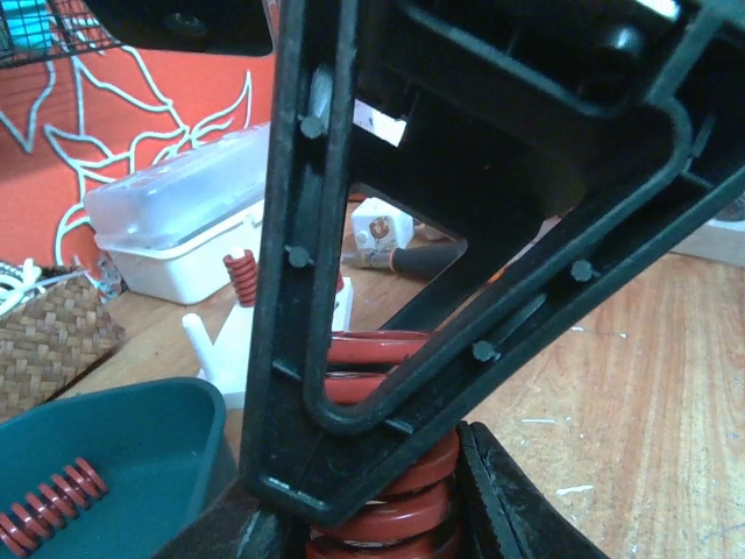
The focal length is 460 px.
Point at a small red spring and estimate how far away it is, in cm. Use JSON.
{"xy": [47, 504], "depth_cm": 27.1}
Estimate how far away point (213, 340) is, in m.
0.442
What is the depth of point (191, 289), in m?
0.501
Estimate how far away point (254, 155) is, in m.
0.559
